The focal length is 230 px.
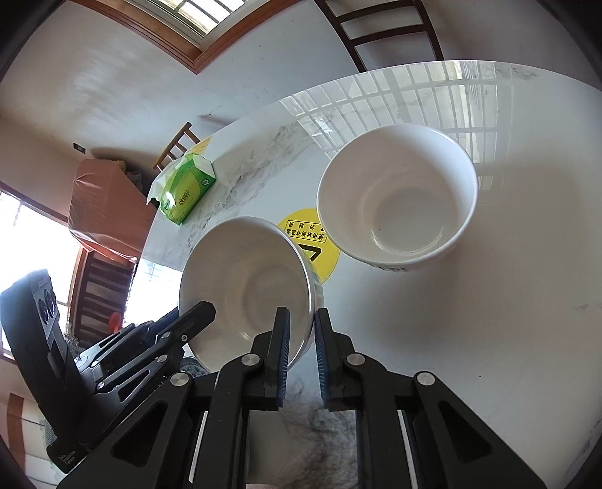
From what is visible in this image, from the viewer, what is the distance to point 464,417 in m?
0.044

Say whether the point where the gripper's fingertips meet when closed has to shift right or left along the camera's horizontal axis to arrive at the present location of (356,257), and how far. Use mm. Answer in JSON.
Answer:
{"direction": "right", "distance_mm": 32}

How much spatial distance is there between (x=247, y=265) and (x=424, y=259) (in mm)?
132

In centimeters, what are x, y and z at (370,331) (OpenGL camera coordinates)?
(5.7, -6.1, -17.5)

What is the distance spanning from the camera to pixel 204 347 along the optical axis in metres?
0.159

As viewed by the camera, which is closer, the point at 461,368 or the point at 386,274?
the point at 461,368

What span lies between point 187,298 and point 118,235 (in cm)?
220.3

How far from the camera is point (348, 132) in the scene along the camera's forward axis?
26.3cm

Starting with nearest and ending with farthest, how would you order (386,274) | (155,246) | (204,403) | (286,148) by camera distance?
(204,403) < (386,274) < (286,148) < (155,246)

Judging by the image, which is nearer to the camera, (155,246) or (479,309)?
(479,309)

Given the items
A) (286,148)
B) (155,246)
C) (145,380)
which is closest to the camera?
(145,380)

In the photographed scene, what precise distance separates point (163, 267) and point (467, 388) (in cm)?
54.8

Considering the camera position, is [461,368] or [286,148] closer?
[461,368]

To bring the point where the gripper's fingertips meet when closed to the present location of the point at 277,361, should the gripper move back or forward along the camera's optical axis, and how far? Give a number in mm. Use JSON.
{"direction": "back", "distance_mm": 46}

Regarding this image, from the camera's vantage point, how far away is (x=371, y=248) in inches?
6.88

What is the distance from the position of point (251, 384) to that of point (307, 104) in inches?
16.16

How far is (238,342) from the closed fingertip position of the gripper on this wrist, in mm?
77

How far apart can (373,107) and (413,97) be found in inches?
2.29

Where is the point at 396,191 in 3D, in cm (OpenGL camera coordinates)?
(8.6, 5.8, -19.1)

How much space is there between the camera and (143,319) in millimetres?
448

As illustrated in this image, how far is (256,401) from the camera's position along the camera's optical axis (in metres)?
0.067

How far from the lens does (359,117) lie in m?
0.260

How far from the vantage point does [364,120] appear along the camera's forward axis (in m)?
0.254

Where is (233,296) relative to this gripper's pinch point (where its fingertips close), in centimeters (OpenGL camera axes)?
(-5.8, 0.2, -5.9)

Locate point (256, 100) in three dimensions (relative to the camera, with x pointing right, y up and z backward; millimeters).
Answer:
(-228, 798, -977)

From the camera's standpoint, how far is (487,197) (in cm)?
14.6
